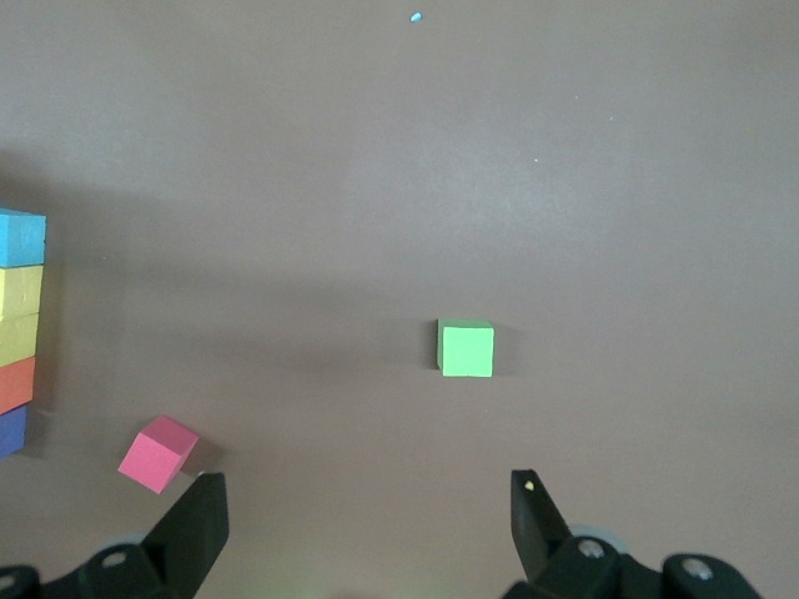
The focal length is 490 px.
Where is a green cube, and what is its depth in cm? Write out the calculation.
Location: (465, 340)
Endpoints: (438, 348), (492, 348)
Size in pixels = 492 - 438 = 54 px
Physical size ~ 6.3 cm
Distance = focal length * physical size / size in pixels = 490 * 6.3 / 54 = 57.2 cm
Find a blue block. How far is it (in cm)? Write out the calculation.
Location: (20, 227)
Endpoints: (23, 212), (23, 265)
Size in pixels = 265 - 212 = 53 px
Physical size ~ 6.3 cm
Distance = focal length * physical size / size in pixels = 490 * 6.3 / 53 = 58.2 cm
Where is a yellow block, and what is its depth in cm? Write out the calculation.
Location: (20, 283)
Endpoints: (21, 267), (21, 315)
Size in pixels = 315 - 267 = 48 px
Physical size ~ 6.0 cm
Distance = focal length * physical size / size in pixels = 490 * 6.0 / 48 = 61.2 cm
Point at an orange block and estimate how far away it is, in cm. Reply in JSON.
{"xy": [15, 374], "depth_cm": 60.7}
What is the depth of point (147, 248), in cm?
61.3
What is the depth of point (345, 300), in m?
0.622
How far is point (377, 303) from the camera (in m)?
0.622
